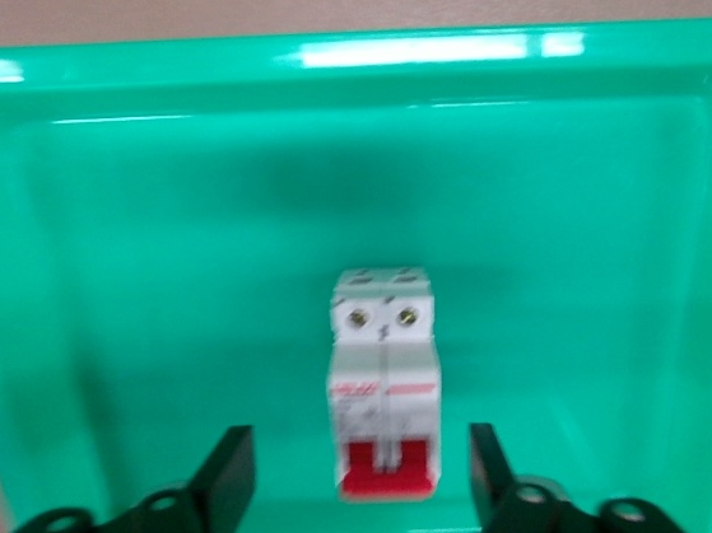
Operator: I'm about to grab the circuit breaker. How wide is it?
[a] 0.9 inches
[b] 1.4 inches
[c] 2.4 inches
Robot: [b]
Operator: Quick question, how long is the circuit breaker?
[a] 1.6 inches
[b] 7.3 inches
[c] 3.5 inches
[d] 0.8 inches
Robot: [c]
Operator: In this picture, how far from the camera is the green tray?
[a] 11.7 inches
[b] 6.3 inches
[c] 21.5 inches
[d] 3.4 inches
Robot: [b]
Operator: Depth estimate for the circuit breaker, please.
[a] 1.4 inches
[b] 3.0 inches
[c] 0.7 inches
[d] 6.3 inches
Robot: [d]
